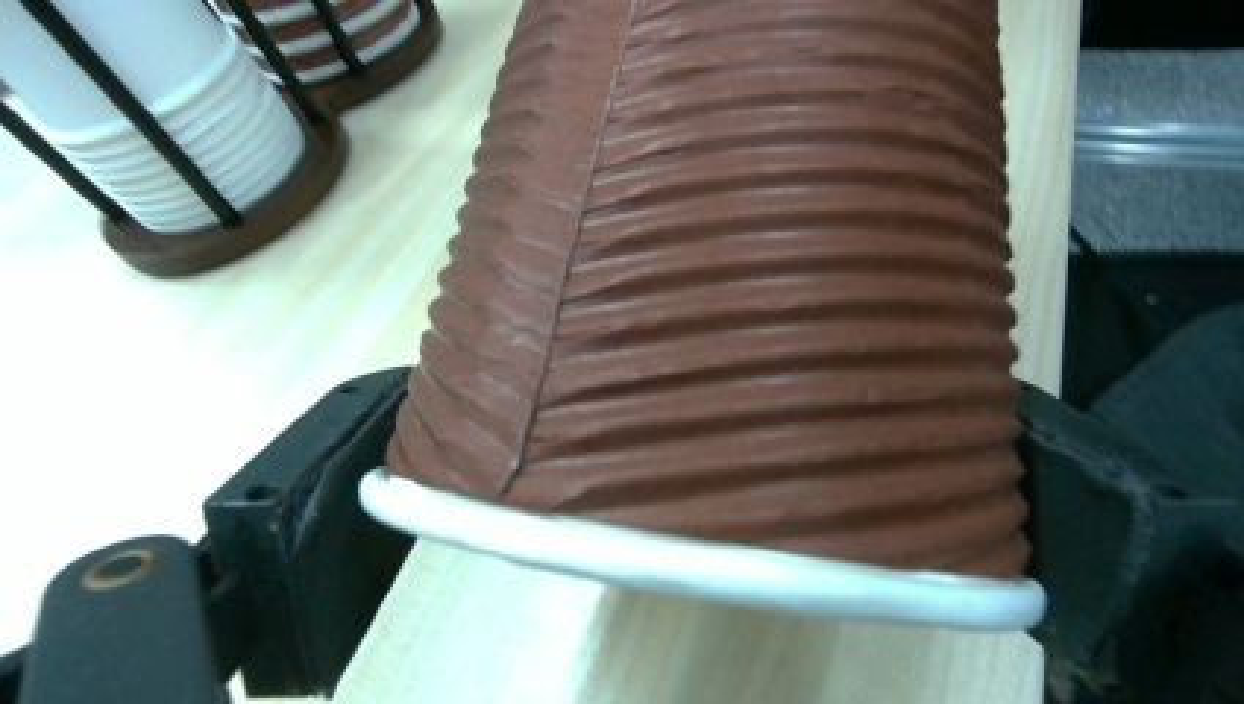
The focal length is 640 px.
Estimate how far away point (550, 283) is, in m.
0.060
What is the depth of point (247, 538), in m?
0.062
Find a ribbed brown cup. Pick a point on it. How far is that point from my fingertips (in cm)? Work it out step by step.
Where the fingertips would meet: pixel (676, 394), depth: about 11.4 cm
Ribbed brown cup: pixel (714, 368), depth: about 5.6 cm
Ahead = object depth - fingertip depth = 5.6 - 11.4 = -5.8 cm
Right of the fingertips: about -0.2 cm
Down from the fingertips: about -0.6 cm
Distance = sqrt(ahead^2 + right^2 + down^2) = sqrt((-5.8)^2 + (-0.2)^2 + (-0.6)^2) = 5.8 cm
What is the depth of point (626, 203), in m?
0.060
